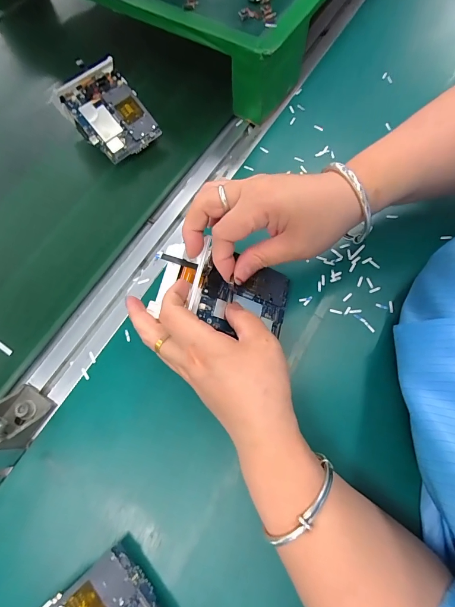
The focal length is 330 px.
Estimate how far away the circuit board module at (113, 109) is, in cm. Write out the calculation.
Endpoints: (81, 72), (137, 154)
Actual size ~ 10.9 cm
Size in pixels = sqrt((137 - 81)**2 + (154 - 72)**2) = 99 px
Distance = focal length * actual size / size in pixels = 330 * 10.9 / 99 = 36.3 cm
